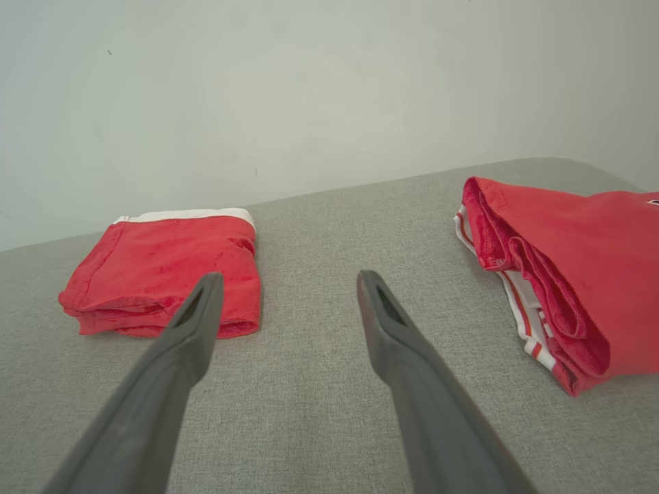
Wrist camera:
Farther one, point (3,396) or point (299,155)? Point (299,155).
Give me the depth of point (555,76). Around 576mm.
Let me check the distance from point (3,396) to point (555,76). Around 810mm.
